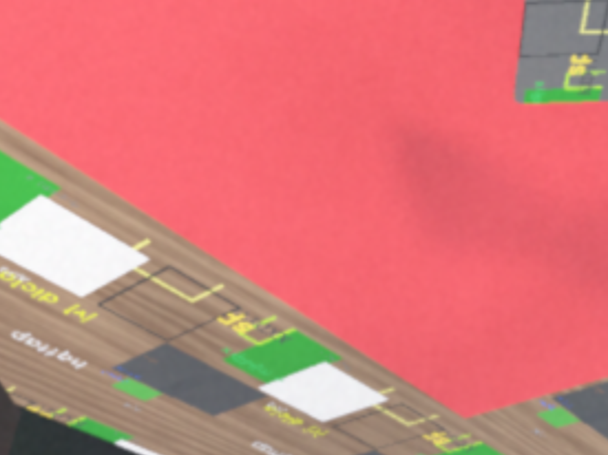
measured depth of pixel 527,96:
22.6 centimeters.
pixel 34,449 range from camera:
58.3 centimeters.
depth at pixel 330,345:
35.6 centimeters.
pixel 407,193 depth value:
26.6 centimeters.
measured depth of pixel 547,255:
28.9 centimeters.
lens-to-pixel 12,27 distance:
22.1 centimeters.
